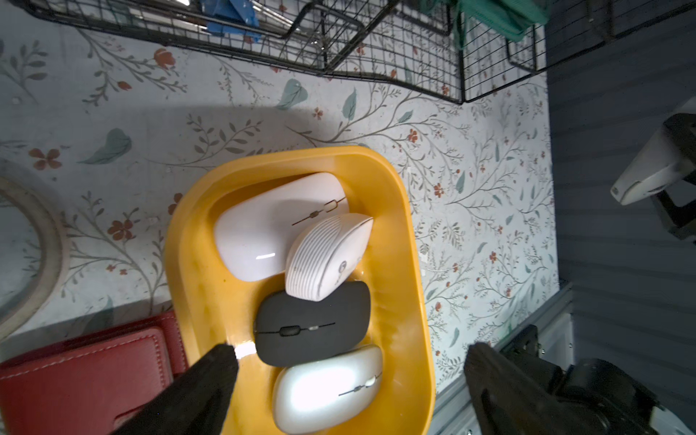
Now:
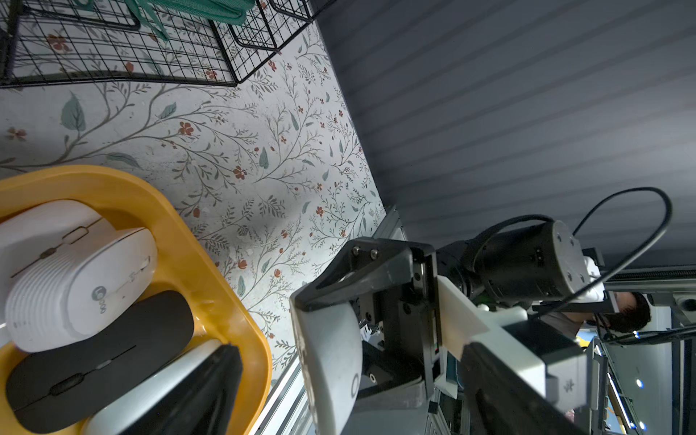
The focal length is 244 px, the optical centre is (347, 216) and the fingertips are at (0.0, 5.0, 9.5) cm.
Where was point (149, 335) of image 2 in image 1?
[343, 319]
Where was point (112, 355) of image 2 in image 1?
[320, 323]
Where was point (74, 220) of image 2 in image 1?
[332, 193]
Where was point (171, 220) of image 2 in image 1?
[404, 220]
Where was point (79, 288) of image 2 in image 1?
[337, 256]
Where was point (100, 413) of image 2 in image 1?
[295, 368]
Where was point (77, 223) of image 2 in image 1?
[333, 196]
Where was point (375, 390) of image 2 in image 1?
out of view
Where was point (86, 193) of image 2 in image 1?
[348, 173]
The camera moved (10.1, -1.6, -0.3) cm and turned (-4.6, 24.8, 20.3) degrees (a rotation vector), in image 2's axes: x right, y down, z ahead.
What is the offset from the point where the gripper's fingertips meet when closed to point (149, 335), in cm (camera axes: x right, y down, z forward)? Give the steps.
Same point in image 1: (343, 319)
Lens distortion: small
With the camera's turn undone = (343, 319) rotated by (4.6, -24.8, -20.3) degrees = (270, 317)
Shift in x = 270 - 149 = 121 px
Pixels from centre = 270 - 347 = -77 px
Depth = (focal length · move right - pixels from centre · move ahead) / shift = (244 · 10.1 - (-77) · (-0.3)) / 121 = (2464.4 - 23.1) / 121 = 2441.3 / 121 = 20.2 cm
Right of the camera ≈ -16.4 cm
Down from the camera ≈ 9.2 cm
Offset = (right, down, depth) - fingertips = (-16.4, 9.2, 20.2) - (0.0, 5.0, 9.5) = (-16.4, 4.2, 10.7) cm
Between the fingers? no
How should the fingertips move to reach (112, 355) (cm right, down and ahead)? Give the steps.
Same point in image 1: (320, 323)
Lens distortion: small
With the camera's turn undone = (320, 323) rotated by (4.6, -24.8, -20.3) degrees = (248, 334)
Shift in x = 248 - 112 = 136 px
Pixels from centre = 248 - 347 = -99 px
Depth = (focal length · move right - pixels from centre · move ahead) / shift = (244 · 10.1 - (-99) · (-0.3)) / 136 = (2464.4 - 29.7) / 136 = 2434.7 / 136 = 17.9 cm
Right of the camera ≈ -17.2 cm
Down from the camera ≈ 9.5 cm
Offset = (right, down, depth) - fingertips = (-17.2, 9.5, 17.9) - (0.0, 5.0, 9.5) = (-17.2, 4.5, 8.4) cm
Between the fingers? no
